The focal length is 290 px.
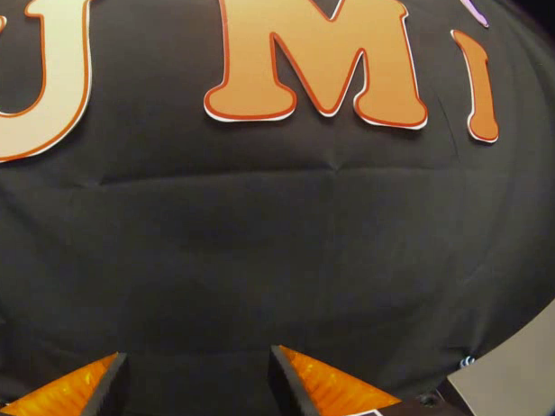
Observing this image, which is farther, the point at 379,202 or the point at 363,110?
the point at 379,202

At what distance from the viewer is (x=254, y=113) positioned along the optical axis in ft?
1.308

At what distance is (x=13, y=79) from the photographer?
0.276 metres

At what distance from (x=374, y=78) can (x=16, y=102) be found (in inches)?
22.33

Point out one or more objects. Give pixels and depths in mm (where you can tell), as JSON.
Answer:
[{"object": "black cloth wall", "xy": [189, 264], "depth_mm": 437}, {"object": "pale grey flat panel", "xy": [541, 357]}]

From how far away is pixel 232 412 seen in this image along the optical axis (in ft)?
1.872

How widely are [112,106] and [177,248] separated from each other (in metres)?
0.262

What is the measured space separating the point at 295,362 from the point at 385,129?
448 millimetres

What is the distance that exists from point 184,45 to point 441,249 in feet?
2.124

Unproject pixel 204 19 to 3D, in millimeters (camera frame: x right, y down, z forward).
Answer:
(-77, -318, 335)

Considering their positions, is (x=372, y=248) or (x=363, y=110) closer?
(x=363, y=110)

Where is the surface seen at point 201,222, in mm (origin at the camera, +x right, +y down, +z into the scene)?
(-111, 25, 424)

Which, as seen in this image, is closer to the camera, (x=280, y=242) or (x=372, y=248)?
(x=280, y=242)

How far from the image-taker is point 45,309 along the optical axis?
1.284 feet

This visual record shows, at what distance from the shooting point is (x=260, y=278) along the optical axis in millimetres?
475

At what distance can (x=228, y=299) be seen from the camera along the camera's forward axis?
18.53 inches

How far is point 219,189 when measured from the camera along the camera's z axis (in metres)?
0.417

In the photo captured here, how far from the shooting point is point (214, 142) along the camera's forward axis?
15.63 inches
